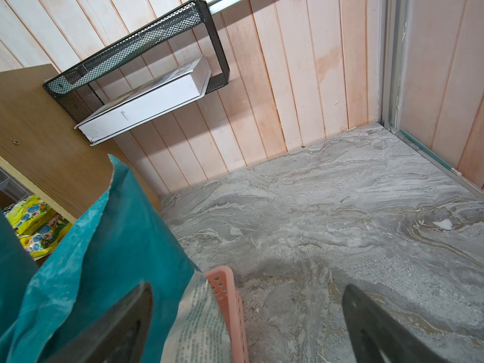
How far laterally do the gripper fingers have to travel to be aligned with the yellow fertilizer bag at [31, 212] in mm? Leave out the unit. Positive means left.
339

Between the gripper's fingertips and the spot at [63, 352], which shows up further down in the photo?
the spot at [63, 352]

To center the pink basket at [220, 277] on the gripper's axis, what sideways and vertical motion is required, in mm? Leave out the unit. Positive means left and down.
42, 177

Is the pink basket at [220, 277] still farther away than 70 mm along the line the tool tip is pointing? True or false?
true

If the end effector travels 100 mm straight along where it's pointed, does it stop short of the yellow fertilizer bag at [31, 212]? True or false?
true

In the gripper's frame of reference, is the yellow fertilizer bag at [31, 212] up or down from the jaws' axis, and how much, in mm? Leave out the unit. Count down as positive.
97

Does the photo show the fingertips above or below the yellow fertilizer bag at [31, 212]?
below

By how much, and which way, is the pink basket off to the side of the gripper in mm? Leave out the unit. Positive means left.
42

